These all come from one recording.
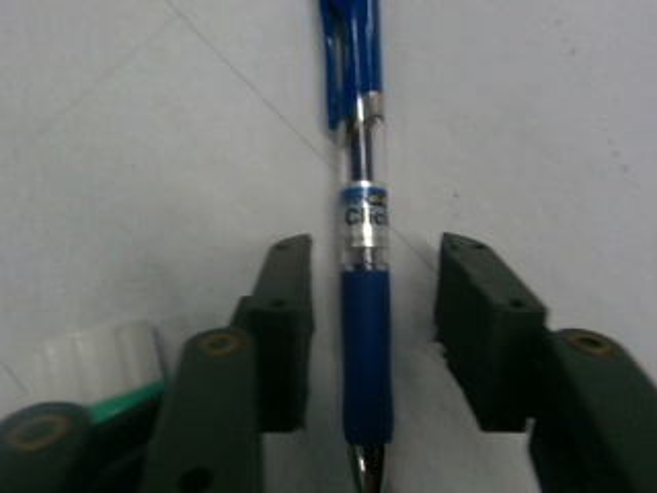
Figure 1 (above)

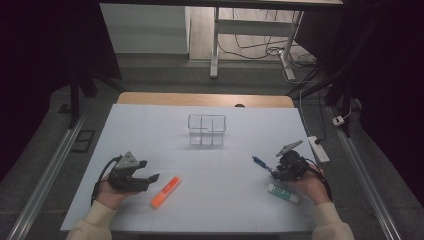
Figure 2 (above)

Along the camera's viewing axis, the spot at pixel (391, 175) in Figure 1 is 12 centimeters out.
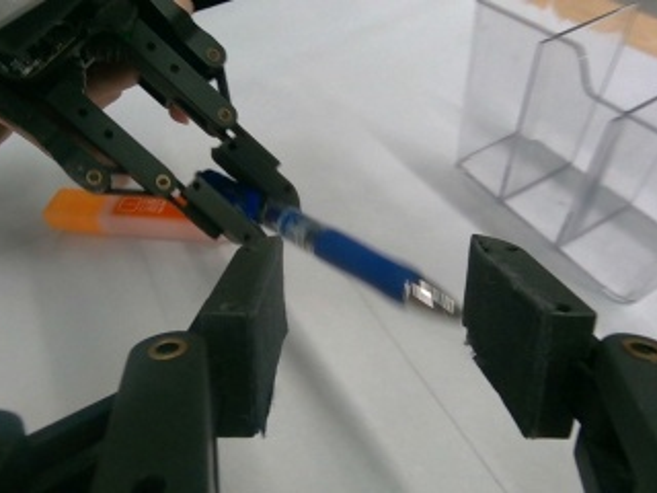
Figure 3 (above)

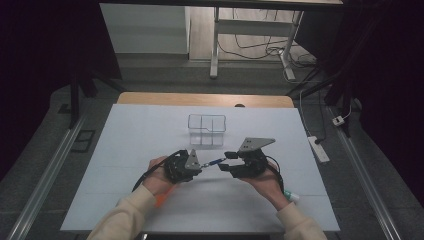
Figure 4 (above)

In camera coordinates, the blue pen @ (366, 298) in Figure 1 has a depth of 10 centimeters.
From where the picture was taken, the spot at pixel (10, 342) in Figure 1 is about 11 centimeters away.
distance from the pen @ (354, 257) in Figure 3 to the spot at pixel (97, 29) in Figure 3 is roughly 11 centimeters
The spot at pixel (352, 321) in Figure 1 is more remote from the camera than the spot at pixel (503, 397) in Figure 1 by 3 centimeters.
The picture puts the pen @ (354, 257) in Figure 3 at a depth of 14 centimeters.
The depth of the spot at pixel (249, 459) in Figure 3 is 18 centimeters.
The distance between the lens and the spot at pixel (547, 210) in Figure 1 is 11 centimeters.
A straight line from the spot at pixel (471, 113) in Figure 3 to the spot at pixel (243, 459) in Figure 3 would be 21 centimeters long.
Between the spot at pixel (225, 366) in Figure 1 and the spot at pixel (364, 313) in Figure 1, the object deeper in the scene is the spot at pixel (364, 313) in Figure 1.
